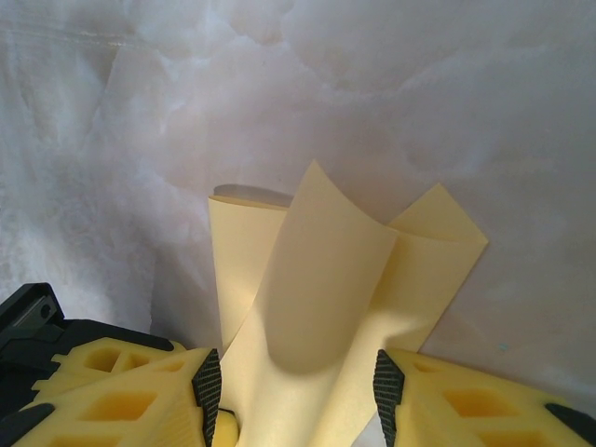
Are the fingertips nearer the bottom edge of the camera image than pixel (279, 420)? no
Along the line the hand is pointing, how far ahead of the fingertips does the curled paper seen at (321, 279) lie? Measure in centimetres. 1.1 centimeters
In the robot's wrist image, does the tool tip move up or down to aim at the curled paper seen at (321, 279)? up
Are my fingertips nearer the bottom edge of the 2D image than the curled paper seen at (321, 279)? yes
